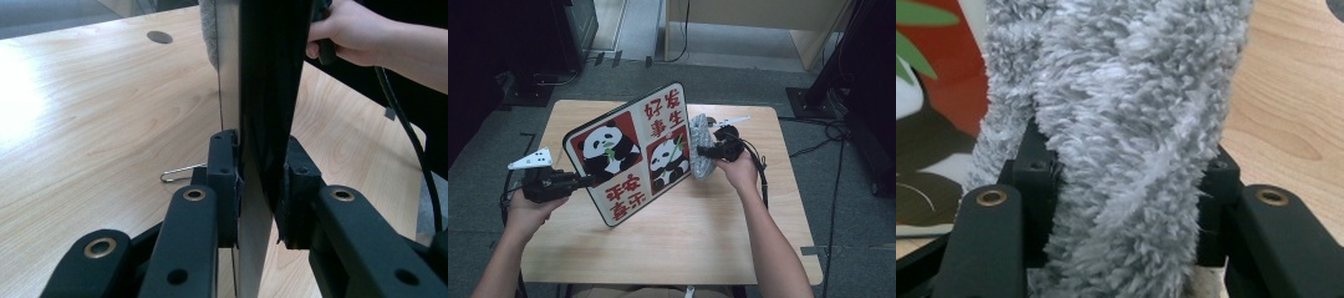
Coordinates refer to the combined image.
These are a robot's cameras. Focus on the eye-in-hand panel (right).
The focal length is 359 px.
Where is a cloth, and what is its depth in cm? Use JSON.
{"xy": [1120, 73], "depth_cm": 7.3}
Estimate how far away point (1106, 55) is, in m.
0.075
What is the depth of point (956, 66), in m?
0.095
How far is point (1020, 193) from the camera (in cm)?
7.3
